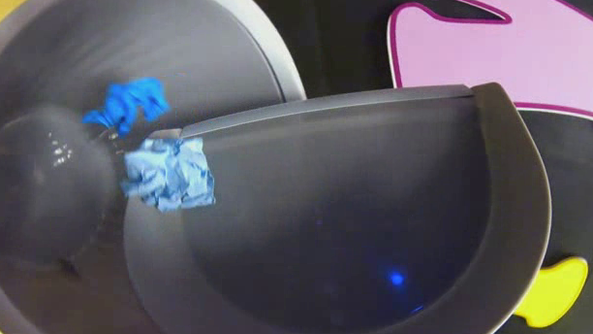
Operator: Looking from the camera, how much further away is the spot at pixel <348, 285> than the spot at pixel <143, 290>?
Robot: about 22mm
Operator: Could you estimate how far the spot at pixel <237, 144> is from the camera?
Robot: about 181mm
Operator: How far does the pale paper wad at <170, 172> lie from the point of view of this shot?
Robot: about 169mm
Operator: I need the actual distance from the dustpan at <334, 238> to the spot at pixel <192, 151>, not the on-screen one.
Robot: about 100mm
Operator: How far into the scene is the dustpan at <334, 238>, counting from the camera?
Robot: about 160mm
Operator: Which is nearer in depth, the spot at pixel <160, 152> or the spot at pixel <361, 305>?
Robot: the spot at pixel <361, 305>
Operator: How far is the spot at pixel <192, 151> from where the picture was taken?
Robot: about 178mm
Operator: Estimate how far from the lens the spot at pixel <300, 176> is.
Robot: about 172mm
